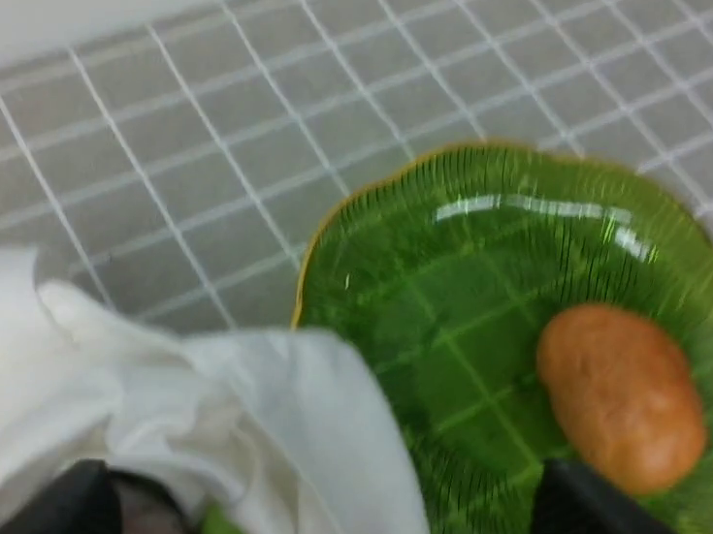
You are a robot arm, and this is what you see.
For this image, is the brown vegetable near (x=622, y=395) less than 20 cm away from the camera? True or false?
false
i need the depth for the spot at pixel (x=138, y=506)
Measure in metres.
Approximately 0.206 m.
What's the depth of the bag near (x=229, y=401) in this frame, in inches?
Depth: 8.7 in.
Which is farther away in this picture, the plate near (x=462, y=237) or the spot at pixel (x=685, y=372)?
The plate near (x=462, y=237) is more distant.
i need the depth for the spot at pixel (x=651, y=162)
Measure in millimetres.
Its depth is about 544 mm.
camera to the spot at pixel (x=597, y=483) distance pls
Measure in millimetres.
Maybe 108 mm.
